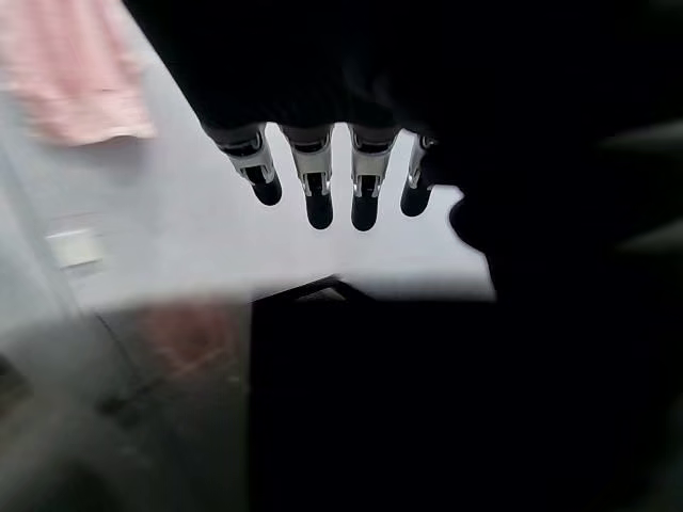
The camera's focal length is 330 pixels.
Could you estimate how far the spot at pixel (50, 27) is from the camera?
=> Around 449 mm.
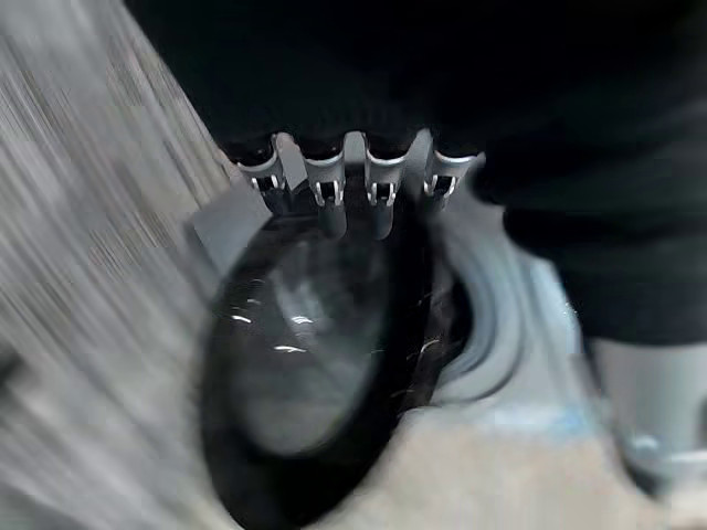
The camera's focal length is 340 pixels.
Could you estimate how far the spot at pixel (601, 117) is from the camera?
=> Around 57 mm.
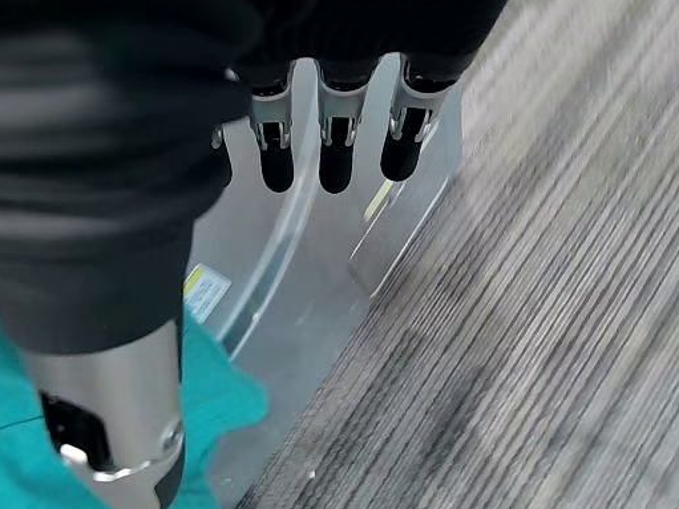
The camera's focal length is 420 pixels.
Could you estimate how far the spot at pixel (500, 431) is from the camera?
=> Around 348 mm.
